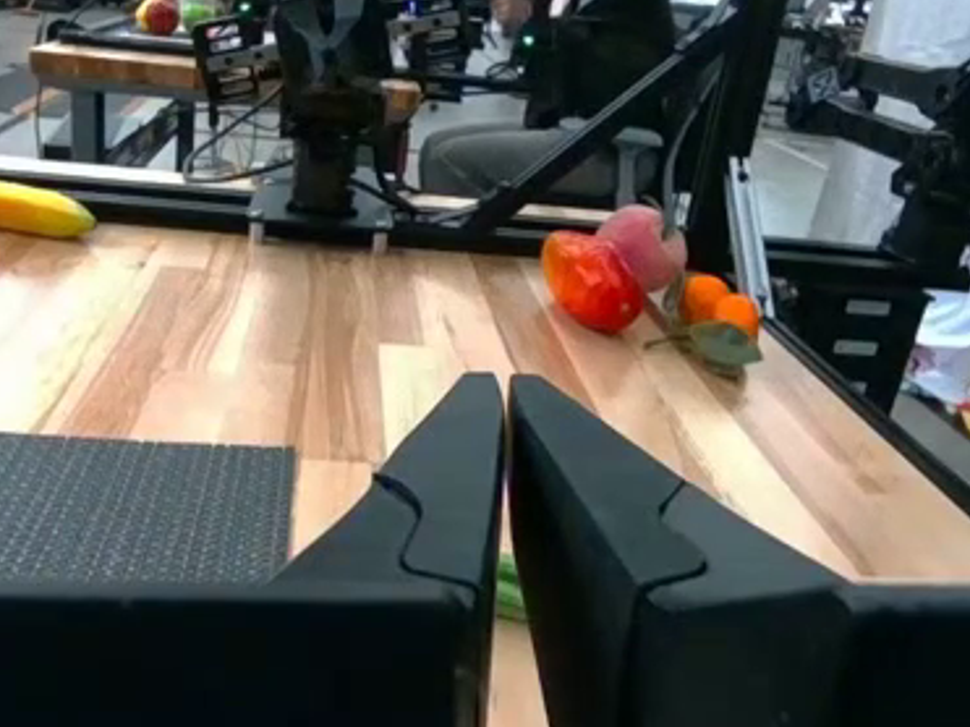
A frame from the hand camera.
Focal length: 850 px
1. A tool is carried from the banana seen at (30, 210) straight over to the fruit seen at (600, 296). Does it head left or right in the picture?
right
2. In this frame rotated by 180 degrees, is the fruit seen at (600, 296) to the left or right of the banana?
left
